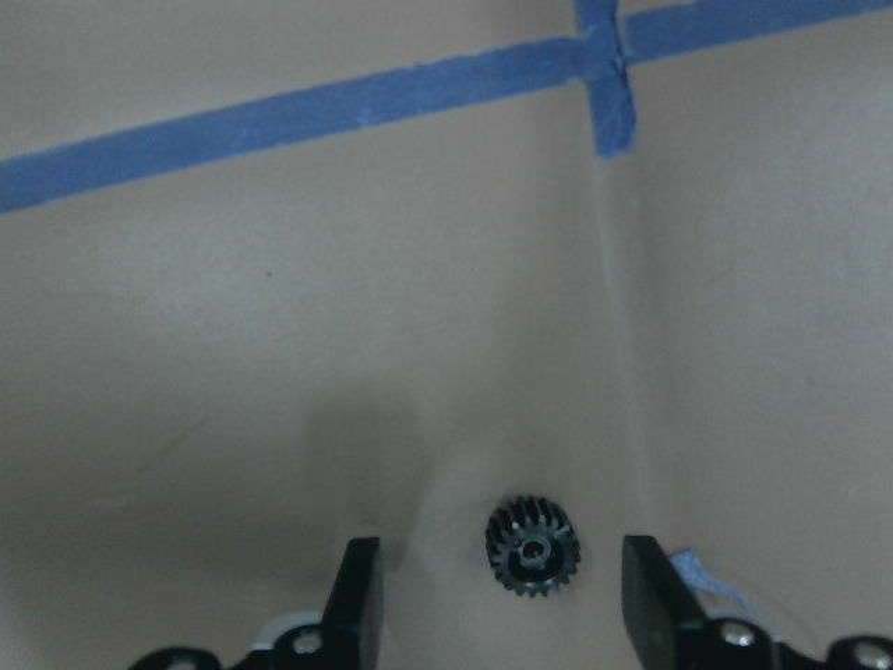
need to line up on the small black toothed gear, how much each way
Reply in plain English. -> I'd say 0.7 centimetres right and 0.9 centimetres up.
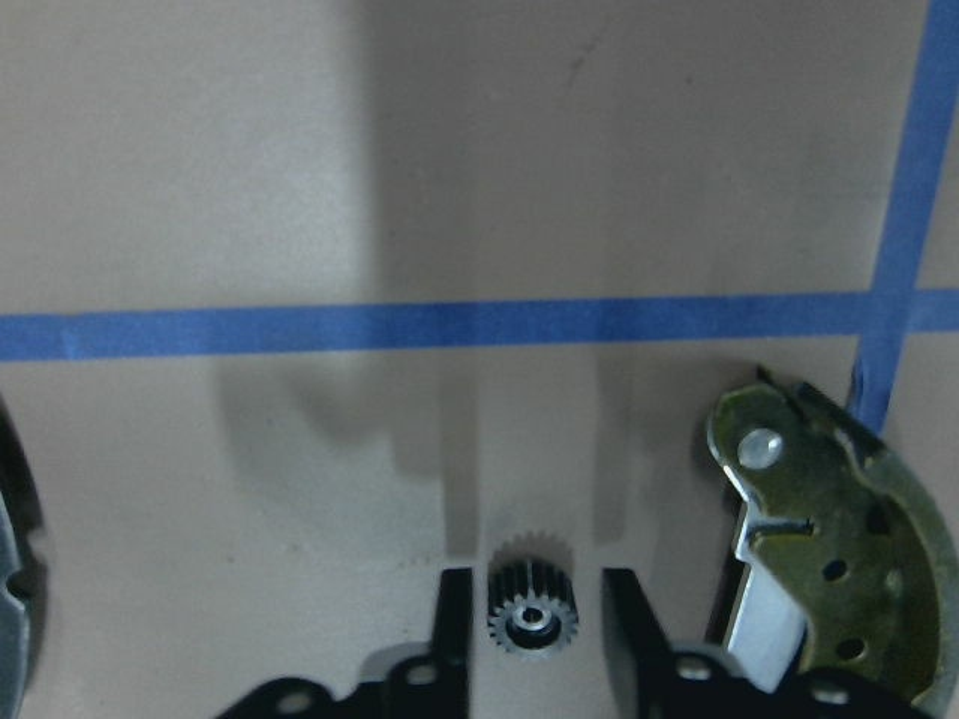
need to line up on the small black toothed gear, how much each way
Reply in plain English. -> I'd say 0.1 centimetres left and 0.6 centimetres down.
